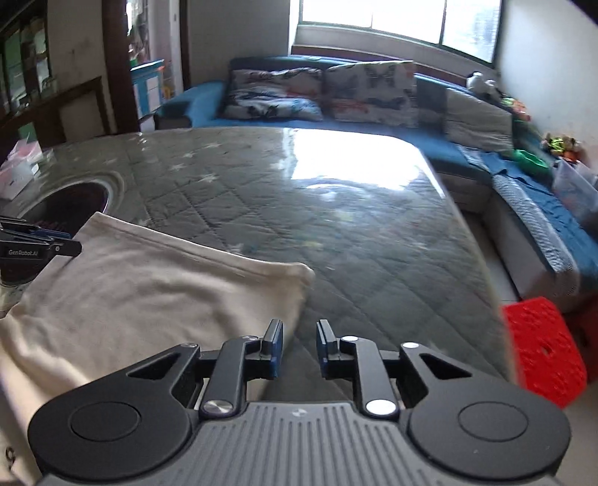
I need the actual distance from pixel (116, 313) to pixel (426, 330), not the on-screen one.

262 millimeters

How far into the scene is pixel (381, 170), counting from the camera?

399 millimeters

Let me know the depth of pixel (394, 268).

255 millimeters

